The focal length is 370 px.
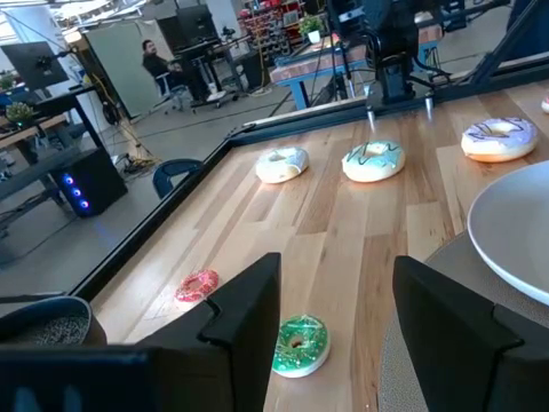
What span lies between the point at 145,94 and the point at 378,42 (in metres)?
4.38

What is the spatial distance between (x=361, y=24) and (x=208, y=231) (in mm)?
363

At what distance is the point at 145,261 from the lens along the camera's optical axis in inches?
19.73

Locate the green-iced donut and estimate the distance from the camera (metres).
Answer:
(374, 160), 0.476 metres

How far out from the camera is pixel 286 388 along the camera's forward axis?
25.6cm

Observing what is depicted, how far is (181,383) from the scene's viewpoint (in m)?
0.04

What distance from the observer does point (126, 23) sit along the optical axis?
4358 millimetres

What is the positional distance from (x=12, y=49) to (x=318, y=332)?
4.01 m

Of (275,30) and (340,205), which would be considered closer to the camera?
(340,205)

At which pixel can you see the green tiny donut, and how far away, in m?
(300, 342), 0.267 m

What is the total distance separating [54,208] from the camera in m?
4.05

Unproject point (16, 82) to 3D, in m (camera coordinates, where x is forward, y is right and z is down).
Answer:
(3.416, -2.210, -1.061)

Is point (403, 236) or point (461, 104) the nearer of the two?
point (403, 236)

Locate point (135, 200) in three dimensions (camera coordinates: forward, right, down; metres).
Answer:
(3.469, -1.236, -0.046)

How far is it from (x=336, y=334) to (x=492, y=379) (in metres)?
0.23

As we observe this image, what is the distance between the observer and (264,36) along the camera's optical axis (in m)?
4.55

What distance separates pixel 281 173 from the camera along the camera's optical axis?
22.81 inches

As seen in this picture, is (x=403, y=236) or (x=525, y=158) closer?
(x=403, y=236)

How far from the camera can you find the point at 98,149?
11.947 feet
